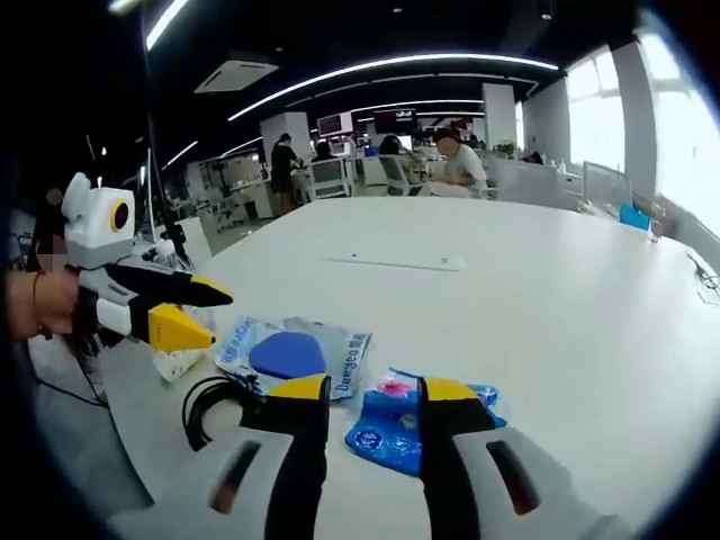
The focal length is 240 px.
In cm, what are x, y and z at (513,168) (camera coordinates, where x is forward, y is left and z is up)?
(116.7, -87.5, 64.9)

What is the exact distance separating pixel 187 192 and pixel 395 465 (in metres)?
6.064

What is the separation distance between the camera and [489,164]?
2.205 metres

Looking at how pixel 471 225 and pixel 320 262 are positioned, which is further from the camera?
pixel 471 225

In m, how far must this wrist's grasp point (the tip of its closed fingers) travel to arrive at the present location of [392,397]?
0.079

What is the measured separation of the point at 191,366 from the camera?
0.273 m

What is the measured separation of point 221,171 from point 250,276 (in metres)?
5.766

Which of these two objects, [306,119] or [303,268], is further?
[306,119]

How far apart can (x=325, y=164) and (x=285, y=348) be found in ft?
9.669

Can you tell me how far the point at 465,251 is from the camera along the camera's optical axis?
1.627 feet

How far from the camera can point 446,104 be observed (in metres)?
4.392

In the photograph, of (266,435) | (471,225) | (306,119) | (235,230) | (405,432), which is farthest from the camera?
(306,119)

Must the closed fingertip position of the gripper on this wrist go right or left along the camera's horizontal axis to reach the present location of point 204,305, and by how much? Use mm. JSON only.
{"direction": "left", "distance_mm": 168}

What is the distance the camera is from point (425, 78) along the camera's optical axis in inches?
150.22

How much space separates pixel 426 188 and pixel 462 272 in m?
1.734

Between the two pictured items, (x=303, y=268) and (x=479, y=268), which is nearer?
(x=479, y=268)

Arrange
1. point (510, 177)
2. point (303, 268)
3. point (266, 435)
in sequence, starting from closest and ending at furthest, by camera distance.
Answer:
point (266, 435) < point (303, 268) < point (510, 177)

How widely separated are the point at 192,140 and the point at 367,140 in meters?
4.320

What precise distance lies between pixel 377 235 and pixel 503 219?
1.323 feet

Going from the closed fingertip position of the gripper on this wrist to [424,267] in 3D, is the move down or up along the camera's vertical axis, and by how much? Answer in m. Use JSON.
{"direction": "up", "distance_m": 0.068}

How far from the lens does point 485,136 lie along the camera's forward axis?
4339 millimetres

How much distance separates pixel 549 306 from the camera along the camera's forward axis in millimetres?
303

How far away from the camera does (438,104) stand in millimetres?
4434

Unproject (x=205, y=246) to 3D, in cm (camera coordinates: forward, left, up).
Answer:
(171.6, 146.7, 23.4)

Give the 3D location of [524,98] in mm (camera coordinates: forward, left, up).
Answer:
(3527, -3605, 4119)

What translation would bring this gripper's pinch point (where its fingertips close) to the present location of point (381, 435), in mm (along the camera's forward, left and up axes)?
(54, 2, -95)

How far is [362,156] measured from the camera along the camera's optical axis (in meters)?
5.120
